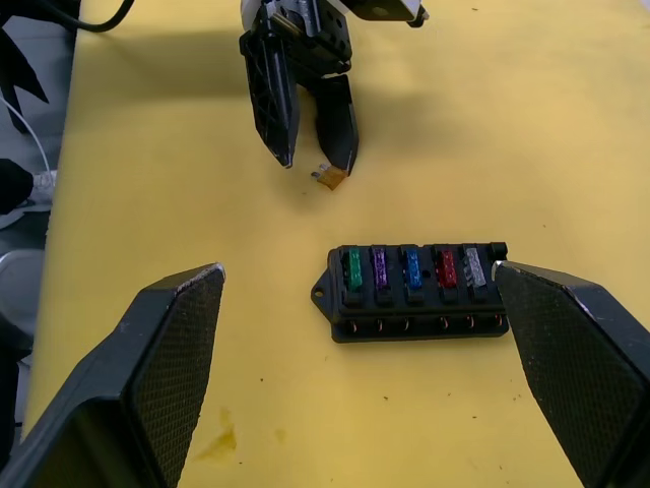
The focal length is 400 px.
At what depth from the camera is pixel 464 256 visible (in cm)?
20.3

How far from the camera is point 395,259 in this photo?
0.203 m

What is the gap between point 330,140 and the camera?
0.842ft

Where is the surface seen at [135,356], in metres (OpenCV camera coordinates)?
(-0.030, 0.018, 0.061)

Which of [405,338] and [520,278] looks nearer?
[520,278]

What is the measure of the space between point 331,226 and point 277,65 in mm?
95

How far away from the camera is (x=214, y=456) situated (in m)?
0.177

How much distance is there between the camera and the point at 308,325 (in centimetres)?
21.1

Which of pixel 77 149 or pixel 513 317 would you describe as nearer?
pixel 513 317

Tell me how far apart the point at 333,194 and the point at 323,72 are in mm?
80

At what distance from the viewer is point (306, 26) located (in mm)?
219

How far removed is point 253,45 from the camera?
0.220m

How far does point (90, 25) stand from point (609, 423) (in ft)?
1.267

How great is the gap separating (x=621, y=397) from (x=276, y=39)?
22.0cm

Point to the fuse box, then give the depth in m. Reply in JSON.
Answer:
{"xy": [415, 294], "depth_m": 0.190}

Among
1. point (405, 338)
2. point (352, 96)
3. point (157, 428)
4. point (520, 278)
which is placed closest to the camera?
point (157, 428)

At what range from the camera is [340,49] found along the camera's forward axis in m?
0.236

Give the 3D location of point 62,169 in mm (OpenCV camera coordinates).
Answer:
(-175, -48, 253)
